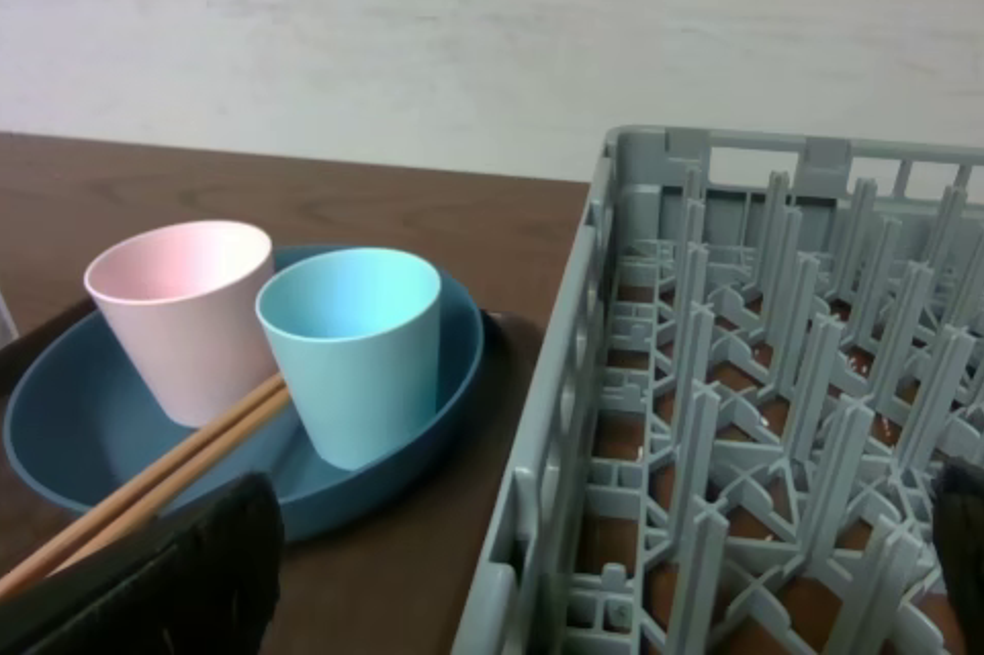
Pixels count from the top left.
approach-axis distance from the gripper tips to the light-blue cup @ (346, 308) (inches):
8.2
approach-axis distance from the gripper tips to the pink cup @ (193, 316) (inches):
7.0
approach-axis distance from the gripper tips to the dark-blue plate @ (88, 426) (inches):
6.9
the light-blue cup @ (346, 308) side relative to gripper (left/right):
left
